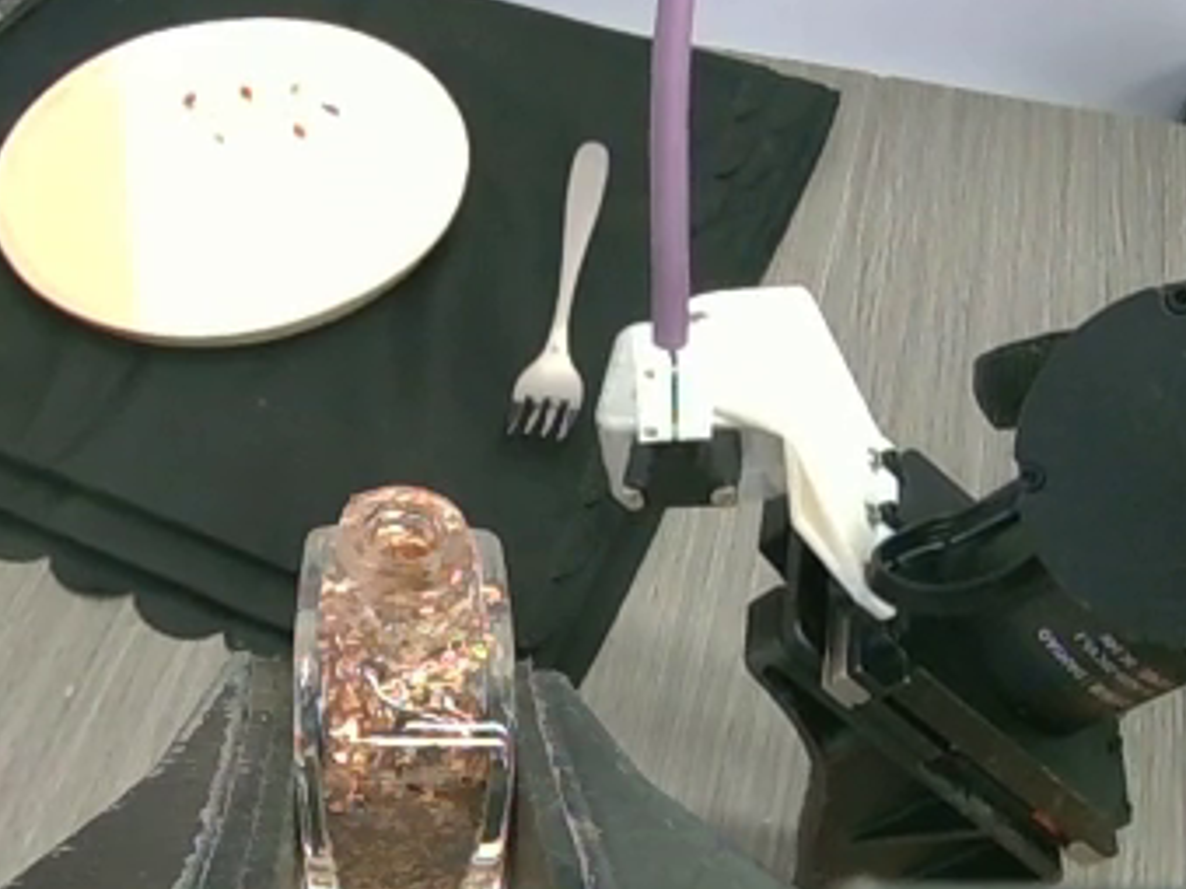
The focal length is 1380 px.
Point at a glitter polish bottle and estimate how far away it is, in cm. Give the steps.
Location: (407, 722)
Opposite edges: (295, 717), (512, 717)
Size in the image = 512 - 295 = 217 px
Physical size ≈ 1.9 cm
Distance = focal length * physical size / size in the image = 1380 * 1.9 / 217 = 12.1 cm
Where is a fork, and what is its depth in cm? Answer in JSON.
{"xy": [547, 397], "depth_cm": 52.8}
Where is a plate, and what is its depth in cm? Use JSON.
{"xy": [229, 180], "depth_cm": 60.8}
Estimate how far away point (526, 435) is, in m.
0.520
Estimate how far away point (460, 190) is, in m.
0.590
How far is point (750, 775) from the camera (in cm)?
44.3
